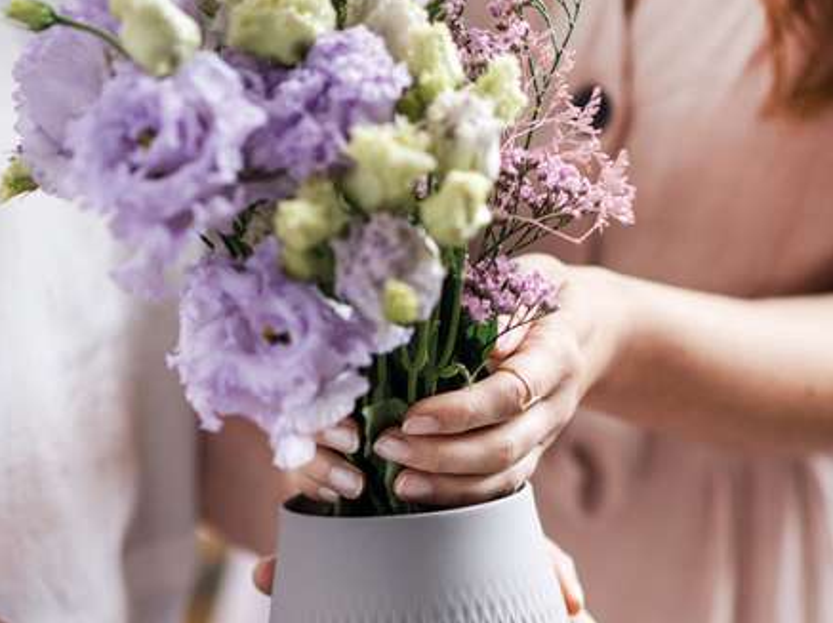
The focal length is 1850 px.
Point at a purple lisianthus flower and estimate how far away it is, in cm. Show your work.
Location: (164, 160)
Endpoints: (124, 284), (201, 54)
Apparent size = sqrt((201 - 124)^2 + (284 - 54)^2) = 243 px
Actual size: about 8.0 cm
Depth = focal length * actual size / apparent size = 1850 * 8.0 / 243 = 60.9 cm
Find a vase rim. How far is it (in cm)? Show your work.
Location: (408, 515)
Endpoints: (283, 517), (532, 500)
Apparent size = sqrt((532 - 283)^2 + (517 - 500)^2) = 250 px
Actual size: about 9.9 cm
Depth = focal length * actual size / apparent size = 1850 * 9.9 / 250 = 73.3 cm
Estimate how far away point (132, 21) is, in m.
0.614
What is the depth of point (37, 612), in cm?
93.0
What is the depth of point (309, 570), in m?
0.716
